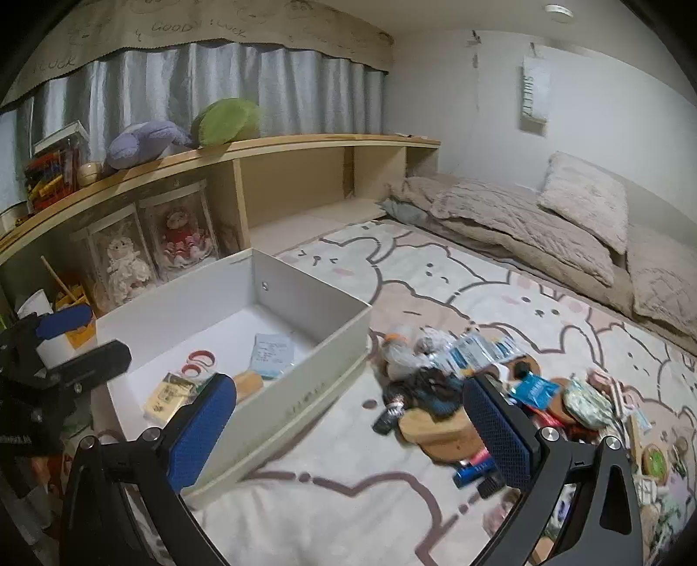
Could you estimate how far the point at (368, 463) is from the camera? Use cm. 27.9
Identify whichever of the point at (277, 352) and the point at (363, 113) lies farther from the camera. point at (363, 113)
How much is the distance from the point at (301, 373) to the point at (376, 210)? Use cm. 84.2
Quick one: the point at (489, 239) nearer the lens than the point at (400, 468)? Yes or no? No
